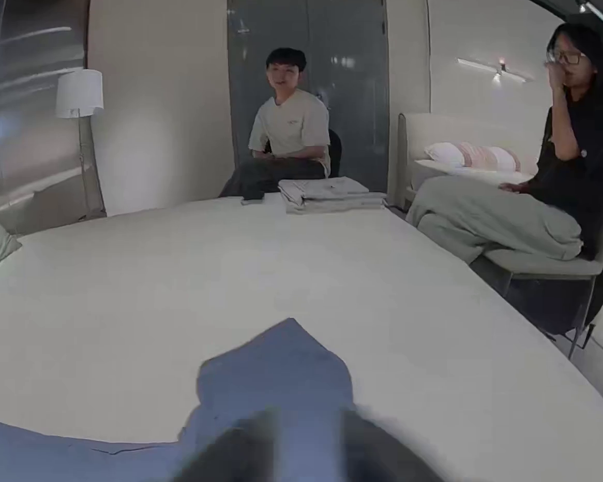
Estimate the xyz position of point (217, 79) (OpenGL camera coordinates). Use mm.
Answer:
(-740, 1442, -2309)

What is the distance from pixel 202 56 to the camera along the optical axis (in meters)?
2.21

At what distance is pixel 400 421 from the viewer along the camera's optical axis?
219 millimetres

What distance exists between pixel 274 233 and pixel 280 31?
242.6 cm

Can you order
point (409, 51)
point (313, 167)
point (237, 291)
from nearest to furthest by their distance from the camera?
point (237, 291)
point (313, 167)
point (409, 51)

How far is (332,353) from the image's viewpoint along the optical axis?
1.010 feet

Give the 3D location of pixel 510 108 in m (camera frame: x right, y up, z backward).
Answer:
(2.298, 1.584, -2.574)

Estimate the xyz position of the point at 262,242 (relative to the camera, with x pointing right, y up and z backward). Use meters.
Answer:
(-0.084, -0.003, -0.642)

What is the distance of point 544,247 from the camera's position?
25.67 inches

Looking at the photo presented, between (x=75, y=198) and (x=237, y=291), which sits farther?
(x=75, y=198)

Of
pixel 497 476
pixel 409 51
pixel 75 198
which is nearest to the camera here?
pixel 497 476

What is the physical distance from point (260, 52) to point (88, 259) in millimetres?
2381

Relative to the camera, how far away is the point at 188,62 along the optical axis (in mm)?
2217

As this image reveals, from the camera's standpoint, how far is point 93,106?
5.406 ft

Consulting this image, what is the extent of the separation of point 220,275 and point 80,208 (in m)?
2.40

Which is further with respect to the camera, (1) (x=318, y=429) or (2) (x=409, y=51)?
(2) (x=409, y=51)

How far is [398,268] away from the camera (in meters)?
0.50

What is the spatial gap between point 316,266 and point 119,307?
1.143 feet

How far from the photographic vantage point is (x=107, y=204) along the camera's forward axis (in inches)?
98.23

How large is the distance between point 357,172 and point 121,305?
261.4cm

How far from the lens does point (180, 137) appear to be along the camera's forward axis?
7.959ft

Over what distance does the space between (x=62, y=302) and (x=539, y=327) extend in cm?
168.7

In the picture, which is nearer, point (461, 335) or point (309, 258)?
point (461, 335)
